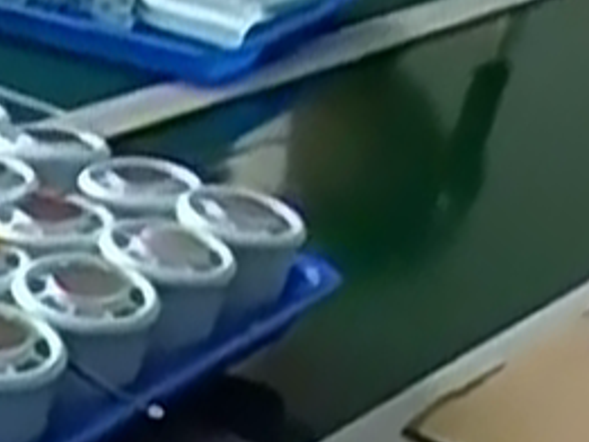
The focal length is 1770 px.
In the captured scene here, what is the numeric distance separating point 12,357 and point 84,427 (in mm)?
54

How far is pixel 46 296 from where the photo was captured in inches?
26.83

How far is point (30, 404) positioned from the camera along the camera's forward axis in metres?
0.641

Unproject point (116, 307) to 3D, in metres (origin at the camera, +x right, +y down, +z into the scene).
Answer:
(-0.070, 0.034, 0.690)

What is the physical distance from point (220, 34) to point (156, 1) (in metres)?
0.061

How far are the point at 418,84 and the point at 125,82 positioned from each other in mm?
888

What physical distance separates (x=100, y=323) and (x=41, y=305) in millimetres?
24

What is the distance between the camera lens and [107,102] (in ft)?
3.943

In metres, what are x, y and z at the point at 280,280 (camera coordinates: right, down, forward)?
(-0.006, 0.027, 0.804)

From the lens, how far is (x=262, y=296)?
790 millimetres

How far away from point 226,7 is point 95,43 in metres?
0.097

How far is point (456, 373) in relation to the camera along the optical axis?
0.843 metres

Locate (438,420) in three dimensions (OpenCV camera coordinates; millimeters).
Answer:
(62, 87, 773)

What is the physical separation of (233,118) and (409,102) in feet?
2.736

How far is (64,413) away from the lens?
0.660 m

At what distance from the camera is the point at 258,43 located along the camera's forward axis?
1241 millimetres

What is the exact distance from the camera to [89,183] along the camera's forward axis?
807mm

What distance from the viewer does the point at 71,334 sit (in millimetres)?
662
